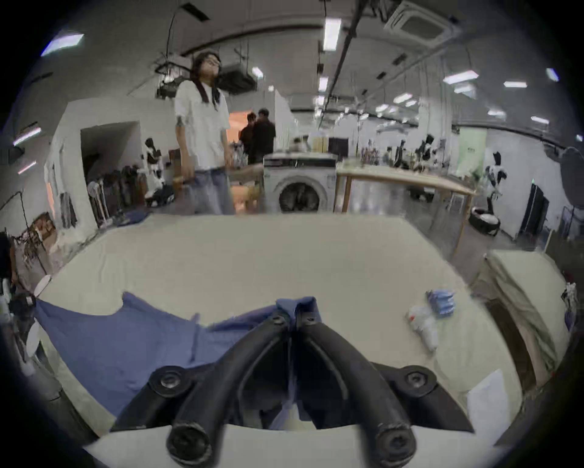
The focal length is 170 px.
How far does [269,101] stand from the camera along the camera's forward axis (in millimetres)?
4871

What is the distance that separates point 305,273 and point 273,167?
1.035m

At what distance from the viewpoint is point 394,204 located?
3059 millimetres

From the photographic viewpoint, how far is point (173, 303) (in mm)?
406

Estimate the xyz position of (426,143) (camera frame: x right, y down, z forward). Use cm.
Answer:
(300.6, -200.7, 273.2)

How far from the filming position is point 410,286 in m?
0.445

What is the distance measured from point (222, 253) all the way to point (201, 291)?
0.197m

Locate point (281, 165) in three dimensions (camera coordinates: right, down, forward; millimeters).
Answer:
(-81, -543, 1296)

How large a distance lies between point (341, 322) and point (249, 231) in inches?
22.70

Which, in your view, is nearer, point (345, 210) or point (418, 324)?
point (418, 324)

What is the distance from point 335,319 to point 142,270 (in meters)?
0.718

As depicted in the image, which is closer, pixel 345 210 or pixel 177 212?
pixel 345 210

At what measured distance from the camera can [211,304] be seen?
418mm

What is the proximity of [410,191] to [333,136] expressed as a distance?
4.987 metres

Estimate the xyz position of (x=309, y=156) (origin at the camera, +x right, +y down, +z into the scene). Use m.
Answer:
(0.137, -0.607, 1.264)

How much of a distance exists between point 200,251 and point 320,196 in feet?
3.431

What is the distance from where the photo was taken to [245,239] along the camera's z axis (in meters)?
0.735

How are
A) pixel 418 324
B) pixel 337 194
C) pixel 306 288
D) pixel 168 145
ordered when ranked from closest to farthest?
1. pixel 418 324
2. pixel 306 288
3. pixel 337 194
4. pixel 168 145

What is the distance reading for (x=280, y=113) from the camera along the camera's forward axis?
580.0 centimetres

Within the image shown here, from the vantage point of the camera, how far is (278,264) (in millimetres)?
576

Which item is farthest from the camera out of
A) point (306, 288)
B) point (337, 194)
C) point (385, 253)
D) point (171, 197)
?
point (171, 197)

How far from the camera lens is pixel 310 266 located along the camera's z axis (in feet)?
1.854

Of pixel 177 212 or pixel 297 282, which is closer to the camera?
pixel 297 282
